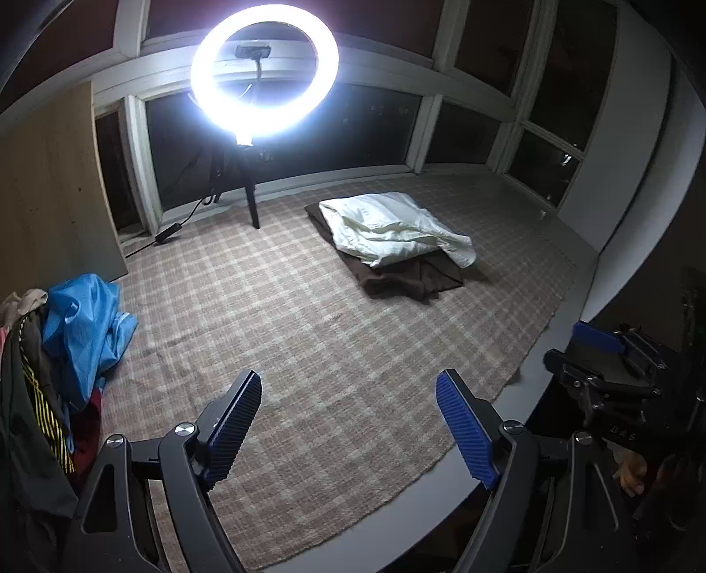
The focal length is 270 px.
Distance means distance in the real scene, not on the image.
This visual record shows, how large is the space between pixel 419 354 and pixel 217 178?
59.9 centimetres

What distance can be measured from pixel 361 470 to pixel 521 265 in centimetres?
65.5

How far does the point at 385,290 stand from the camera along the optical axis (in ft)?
1.590

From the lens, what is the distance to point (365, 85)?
599 mm

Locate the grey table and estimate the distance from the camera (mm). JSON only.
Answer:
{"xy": [441, 481], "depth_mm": 275}

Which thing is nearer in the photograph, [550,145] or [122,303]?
[122,303]

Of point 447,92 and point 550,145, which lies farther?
point 550,145

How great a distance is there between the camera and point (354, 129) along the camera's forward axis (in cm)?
70.7

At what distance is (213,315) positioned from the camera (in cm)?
39.3

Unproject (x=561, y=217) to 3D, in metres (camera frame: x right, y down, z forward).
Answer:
(1.122, -0.426, 1.053)

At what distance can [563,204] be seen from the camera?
1.021 meters

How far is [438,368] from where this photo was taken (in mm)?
392

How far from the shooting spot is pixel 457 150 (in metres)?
1.043

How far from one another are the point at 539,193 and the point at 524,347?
1.186m

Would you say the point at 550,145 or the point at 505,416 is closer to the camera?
the point at 505,416

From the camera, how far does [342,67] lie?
1.595ft

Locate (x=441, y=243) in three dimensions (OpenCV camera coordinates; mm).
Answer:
(191, -113, 529)

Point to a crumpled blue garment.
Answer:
(84, 331)

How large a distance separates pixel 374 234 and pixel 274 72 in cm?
39.0
